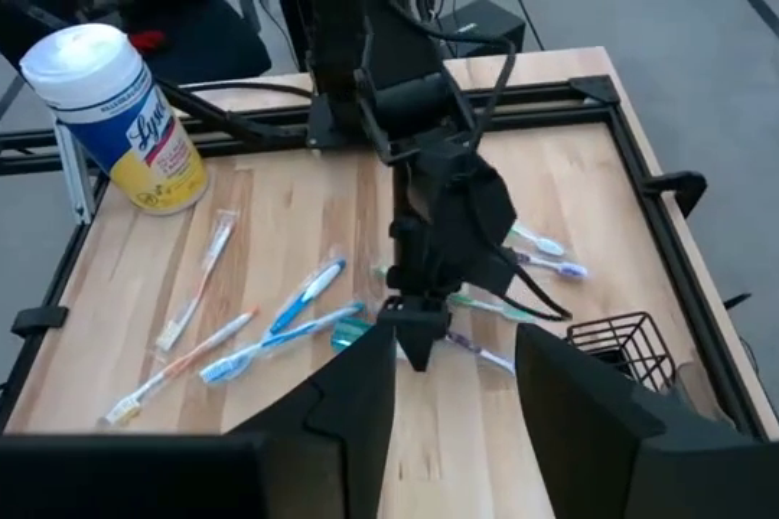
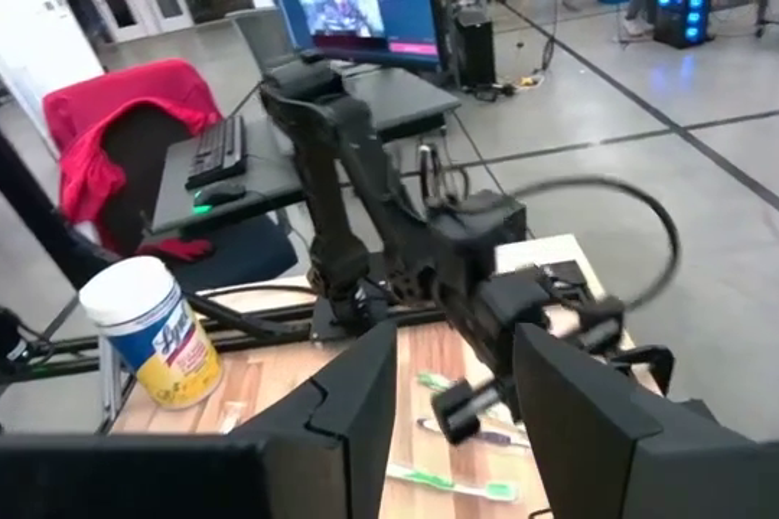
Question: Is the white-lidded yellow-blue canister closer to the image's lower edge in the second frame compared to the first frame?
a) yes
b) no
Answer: a) yes

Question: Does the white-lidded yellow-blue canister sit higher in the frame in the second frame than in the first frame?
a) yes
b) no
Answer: b) no

